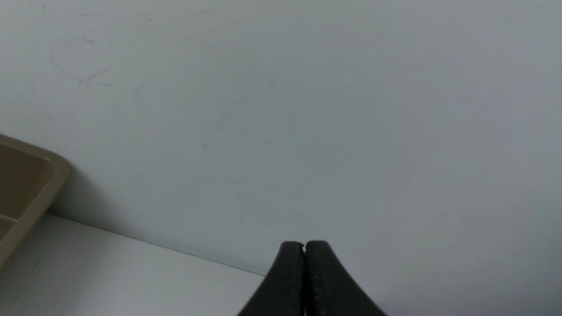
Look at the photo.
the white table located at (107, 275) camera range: 0.47 m
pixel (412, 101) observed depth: 0.40 m
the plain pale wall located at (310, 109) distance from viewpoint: 0.41 m
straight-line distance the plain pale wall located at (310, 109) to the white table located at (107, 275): 0.30 m
